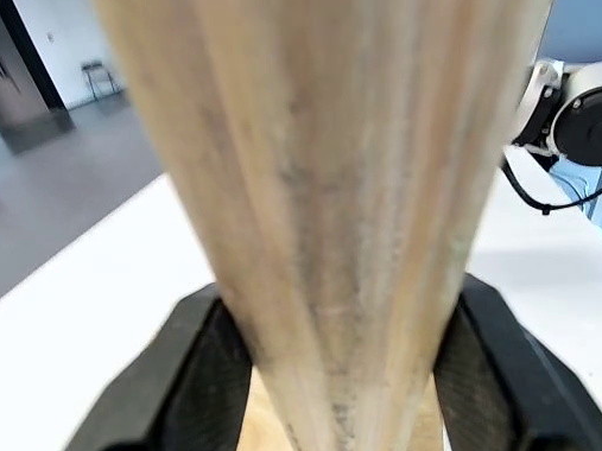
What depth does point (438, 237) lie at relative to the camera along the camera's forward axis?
5.6 centimetres

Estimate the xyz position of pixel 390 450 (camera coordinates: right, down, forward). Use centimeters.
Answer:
(2.4, 6.1, 9.1)

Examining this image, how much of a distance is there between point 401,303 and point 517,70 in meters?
0.037

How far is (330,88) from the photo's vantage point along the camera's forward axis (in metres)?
0.045

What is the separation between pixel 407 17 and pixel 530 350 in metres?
0.052

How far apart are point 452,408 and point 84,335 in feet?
1.337

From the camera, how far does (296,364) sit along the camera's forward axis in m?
0.072

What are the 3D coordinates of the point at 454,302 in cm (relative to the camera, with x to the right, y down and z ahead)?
(2.9, 1.4, 6.5)

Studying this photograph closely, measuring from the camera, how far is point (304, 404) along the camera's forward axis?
0.261 feet

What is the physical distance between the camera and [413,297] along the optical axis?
0.060m

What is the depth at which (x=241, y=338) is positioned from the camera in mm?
76

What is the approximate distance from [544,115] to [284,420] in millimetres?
302

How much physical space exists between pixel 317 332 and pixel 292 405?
30mm

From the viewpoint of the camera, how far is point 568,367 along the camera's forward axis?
0.178 ft

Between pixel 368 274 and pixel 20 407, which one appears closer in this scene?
pixel 368 274

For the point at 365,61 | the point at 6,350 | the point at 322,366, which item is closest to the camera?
the point at 365,61

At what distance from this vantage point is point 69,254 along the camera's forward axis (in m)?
0.523

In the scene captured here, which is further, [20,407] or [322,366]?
[20,407]

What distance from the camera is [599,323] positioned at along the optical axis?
0.890ft

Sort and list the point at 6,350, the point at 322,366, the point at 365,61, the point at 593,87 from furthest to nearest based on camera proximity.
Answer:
the point at 6,350, the point at 593,87, the point at 322,366, the point at 365,61

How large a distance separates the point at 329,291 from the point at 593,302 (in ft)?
1.128

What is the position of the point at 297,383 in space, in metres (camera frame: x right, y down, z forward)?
(-0.001, 0.035, 0.075)

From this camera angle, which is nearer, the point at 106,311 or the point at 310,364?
the point at 310,364
